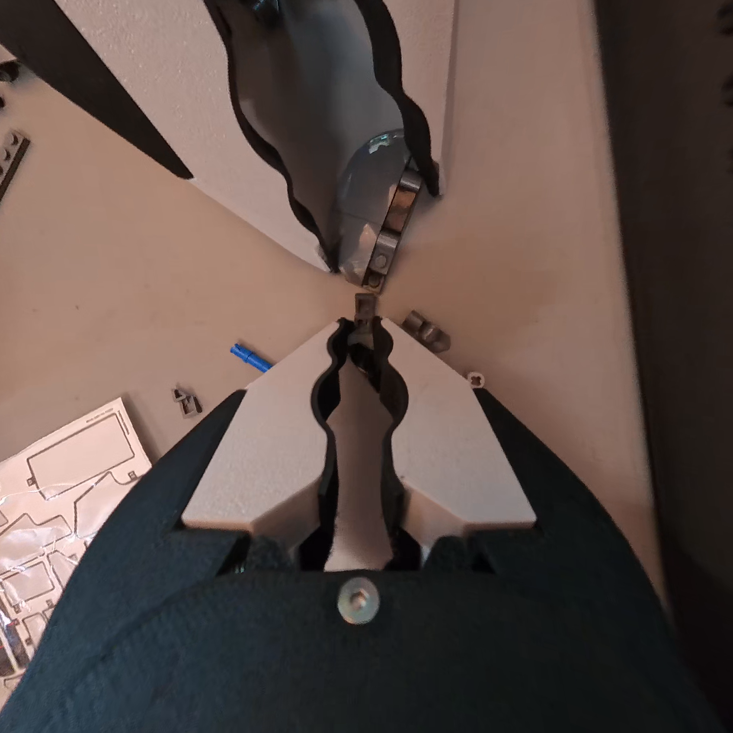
Guess how far point 632,224 is from the lens.
133 mm

Is distance camera to point 130,264 smaller than 90 mm? (Y/N)
N

How much larger is the depth of point 644,494 than that of point 617,79?
24 mm

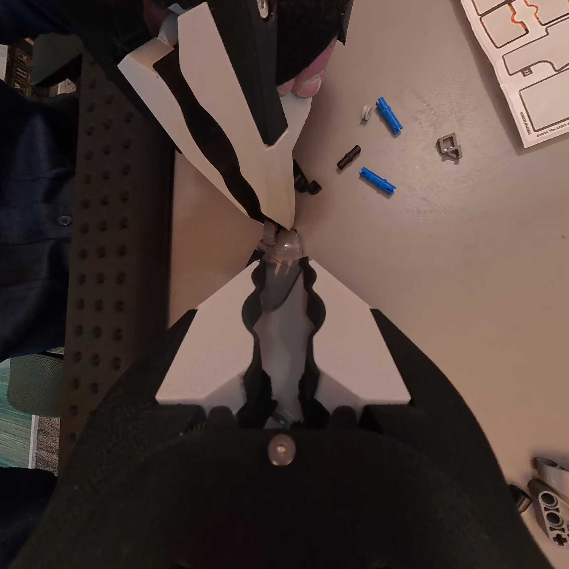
Guess how far point 370,526 is from the lens.
40 mm

Is distance camera to point 496,249 smaller than 69 mm? (Y/N)
N

How much larger is the depth of point 204,253 than that of point 282,27?
111 mm

